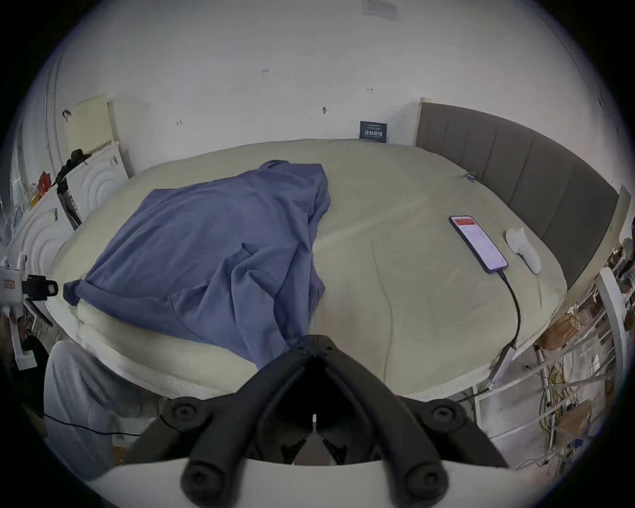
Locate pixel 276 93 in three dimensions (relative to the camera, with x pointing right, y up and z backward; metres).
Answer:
(-0.236, 0.928, -0.802)

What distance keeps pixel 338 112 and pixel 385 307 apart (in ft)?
3.726

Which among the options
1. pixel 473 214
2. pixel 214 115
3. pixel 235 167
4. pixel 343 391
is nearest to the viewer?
pixel 343 391

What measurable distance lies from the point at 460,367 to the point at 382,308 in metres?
0.130

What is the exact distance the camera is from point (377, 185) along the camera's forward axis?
0.443 m

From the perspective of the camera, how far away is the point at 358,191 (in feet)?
1.374

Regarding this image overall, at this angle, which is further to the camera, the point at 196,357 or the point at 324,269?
the point at 324,269

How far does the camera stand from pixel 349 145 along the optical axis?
800mm

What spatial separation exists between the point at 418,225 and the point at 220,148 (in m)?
1.247

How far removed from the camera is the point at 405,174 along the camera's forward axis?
0.506m

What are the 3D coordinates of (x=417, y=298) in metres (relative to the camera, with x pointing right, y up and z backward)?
(0.134, -0.059, -0.225)

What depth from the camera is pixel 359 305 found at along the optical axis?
22.2 centimetres

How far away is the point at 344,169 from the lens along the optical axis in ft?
1.724

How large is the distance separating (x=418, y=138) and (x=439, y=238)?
3.124 ft

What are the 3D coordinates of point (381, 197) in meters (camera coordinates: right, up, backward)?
(0.147, 0.130, -0.400)

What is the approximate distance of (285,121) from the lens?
932 millimetres

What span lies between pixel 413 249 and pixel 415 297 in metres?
0.095

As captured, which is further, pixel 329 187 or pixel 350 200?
pixel 329 187

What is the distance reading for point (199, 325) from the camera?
17.4 cm

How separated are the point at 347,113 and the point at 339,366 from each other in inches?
48.36

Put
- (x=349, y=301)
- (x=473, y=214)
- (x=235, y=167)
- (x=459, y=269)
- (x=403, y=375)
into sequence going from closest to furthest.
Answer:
(x=403, y=375) → (x=349, y=301) → (x=459, y=269) → (x=473, y=214) → (x=235, y=167)

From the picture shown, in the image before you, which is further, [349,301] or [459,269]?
[459,269]

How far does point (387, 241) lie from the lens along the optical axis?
0.982ft
